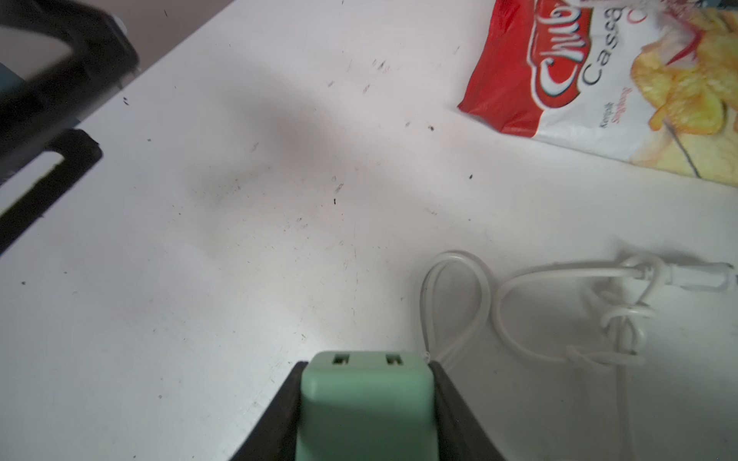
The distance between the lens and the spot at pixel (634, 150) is 22.2 centimeters.
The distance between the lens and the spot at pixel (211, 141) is 26.6 centimeters.
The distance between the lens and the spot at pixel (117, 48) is 8.0 centimeters.
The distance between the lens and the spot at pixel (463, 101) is 23.2 centimeters.
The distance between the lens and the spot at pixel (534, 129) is 23.4 centimeters.
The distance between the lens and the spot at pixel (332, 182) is 24.3 centimeters.
